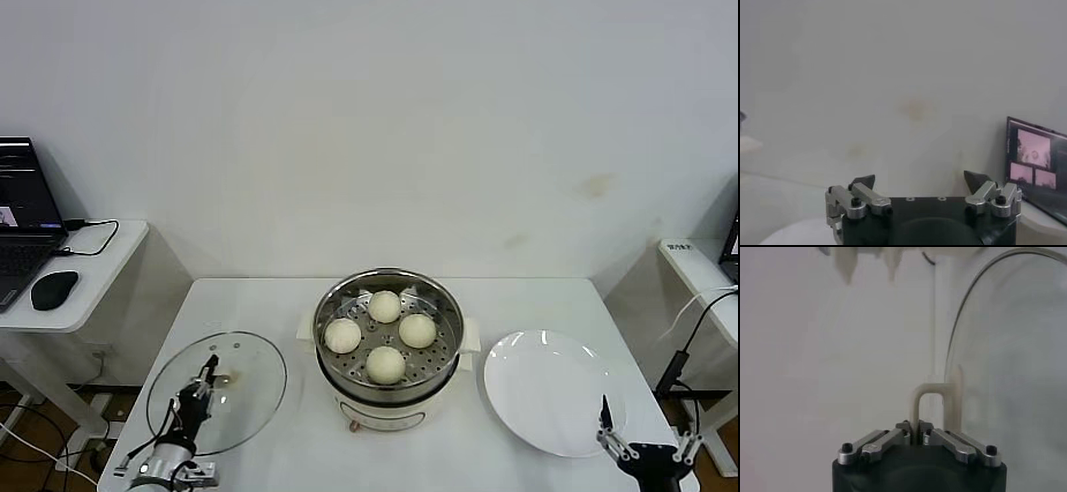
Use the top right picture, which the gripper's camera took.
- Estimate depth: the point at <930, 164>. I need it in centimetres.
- 78.2 cm
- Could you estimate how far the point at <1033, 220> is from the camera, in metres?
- 0.481 m
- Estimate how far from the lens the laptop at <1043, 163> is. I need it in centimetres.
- 78.5 cm
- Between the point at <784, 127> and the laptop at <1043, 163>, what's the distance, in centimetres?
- 89.7 cm
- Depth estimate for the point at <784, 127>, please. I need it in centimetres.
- 68.3 cm
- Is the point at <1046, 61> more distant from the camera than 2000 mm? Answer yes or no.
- no
